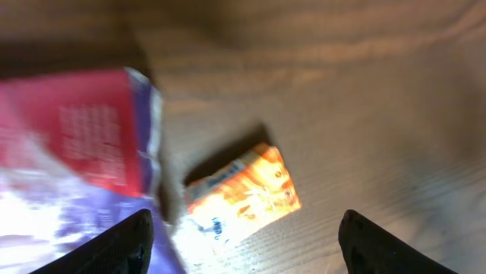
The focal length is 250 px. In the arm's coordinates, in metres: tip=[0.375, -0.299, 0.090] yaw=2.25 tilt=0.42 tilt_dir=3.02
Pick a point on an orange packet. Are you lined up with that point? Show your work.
Orange packet: at (241, 198)
Where the gripper would land: (204, 160)
Error right in the image: about 0.020 m
Error up in the image: about -0.019 m
Image right, in the arm's axes = (cos(yaw), sin(yaw)) = (cos(2.25), sin(2.25)) = (-0.628, 0.778)
Image up, in the arm's axes = (-sin(yaw), cos(yaw)) = (-0.778, -0.628)
Move = error right * image right + error up * image up = 0.020 * (-0.628, 0.778) + (-0.019) * (-0.778, -0.628) = (0.002, 0.027) m
New position = tip + move = (0.375, -0.299) + (0.002, 0.027) = (0.377, -0.272) m
Length of the move = sqrt(0.002^2 + 0.027^2) = 0.027 m
Lined up (within 0.02 m)? 0.027 >= 0.02, so no
